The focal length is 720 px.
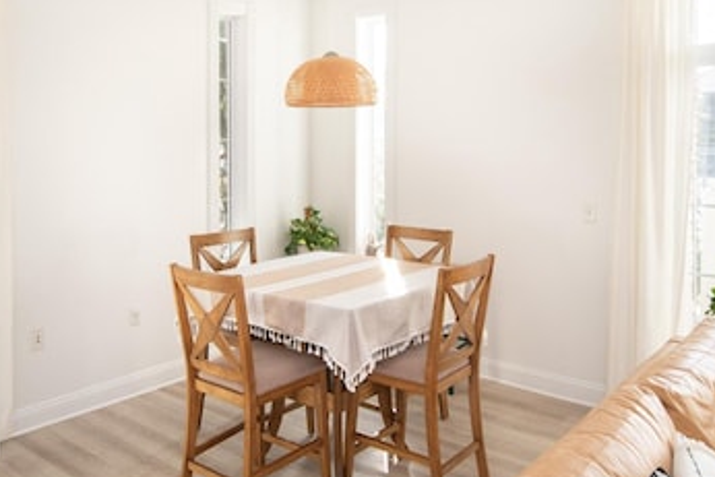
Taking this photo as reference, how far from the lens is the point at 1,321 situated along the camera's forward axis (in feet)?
11.7

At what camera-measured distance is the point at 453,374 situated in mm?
3100

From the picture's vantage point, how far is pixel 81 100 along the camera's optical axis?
399 centimetres

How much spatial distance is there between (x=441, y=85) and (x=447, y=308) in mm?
1928

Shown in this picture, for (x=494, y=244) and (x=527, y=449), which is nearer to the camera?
(x=527, y=449)

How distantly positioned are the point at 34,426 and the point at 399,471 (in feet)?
6.52

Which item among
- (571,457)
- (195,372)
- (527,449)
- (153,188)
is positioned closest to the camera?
(571,457)

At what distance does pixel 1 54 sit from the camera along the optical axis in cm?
347

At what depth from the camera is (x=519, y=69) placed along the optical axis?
173 inches

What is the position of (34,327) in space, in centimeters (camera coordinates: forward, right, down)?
(386, -174, 48)

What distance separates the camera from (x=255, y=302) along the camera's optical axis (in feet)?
10.4

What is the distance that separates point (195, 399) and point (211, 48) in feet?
8.37

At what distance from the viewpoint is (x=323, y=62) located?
331 cm

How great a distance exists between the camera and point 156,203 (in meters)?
4.44

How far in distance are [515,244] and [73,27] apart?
9.40ft

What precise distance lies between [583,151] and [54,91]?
2.97 metres

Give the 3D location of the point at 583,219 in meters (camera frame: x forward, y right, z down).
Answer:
(4.21, 1.30, -0.11)

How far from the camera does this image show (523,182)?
4.44 meters

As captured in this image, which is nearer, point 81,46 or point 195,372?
point 195,372

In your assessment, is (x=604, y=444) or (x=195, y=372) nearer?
(x=604, y=444)

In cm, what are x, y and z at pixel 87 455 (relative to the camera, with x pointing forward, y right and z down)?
(355, -133, 106)

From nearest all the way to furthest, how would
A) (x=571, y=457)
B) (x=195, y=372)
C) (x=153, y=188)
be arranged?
(x=571, y=457) → (x=195, y=372) → (x=153, y=188)

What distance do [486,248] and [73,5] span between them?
2822 mm
